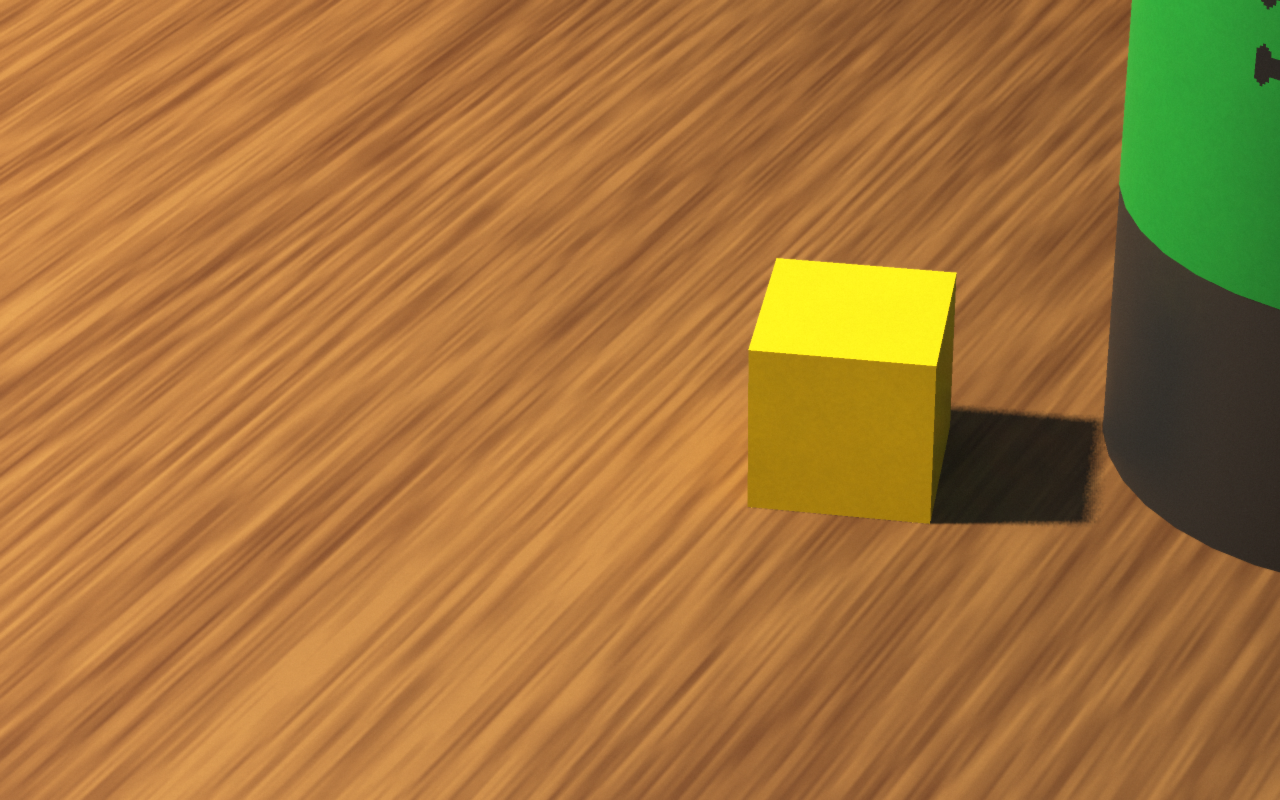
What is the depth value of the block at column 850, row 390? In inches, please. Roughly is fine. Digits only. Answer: 18
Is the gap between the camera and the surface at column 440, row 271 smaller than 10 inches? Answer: Nope
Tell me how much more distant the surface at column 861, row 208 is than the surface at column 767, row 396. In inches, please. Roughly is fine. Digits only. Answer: 3
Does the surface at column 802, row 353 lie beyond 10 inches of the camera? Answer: Yep
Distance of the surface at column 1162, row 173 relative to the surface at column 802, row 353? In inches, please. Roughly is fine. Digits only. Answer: 2
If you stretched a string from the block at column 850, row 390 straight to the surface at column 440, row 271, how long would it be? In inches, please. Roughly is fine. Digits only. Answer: 4
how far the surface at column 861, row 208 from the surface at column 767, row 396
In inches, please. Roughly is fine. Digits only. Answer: 4
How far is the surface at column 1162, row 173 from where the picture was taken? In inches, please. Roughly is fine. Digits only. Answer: 18
